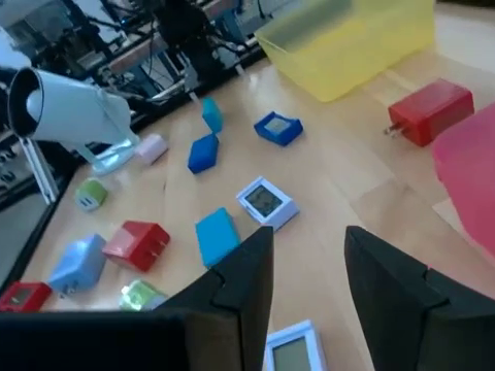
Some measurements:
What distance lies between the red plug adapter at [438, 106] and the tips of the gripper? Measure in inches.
9.0 inches
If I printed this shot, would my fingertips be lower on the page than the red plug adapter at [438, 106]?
yes
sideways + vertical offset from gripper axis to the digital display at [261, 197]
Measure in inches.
left 1.2 inches, down 2.6 inches
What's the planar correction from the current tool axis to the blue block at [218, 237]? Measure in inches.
left 2.7 inches, down 3.7 inches
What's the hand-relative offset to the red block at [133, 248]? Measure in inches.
left 6.2 inches, down 4.7 inches, forward 7.5 inches
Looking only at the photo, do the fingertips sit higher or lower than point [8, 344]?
higher
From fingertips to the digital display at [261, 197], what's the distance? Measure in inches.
8.4 inches
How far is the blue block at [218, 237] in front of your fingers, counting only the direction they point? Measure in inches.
6.7 inches
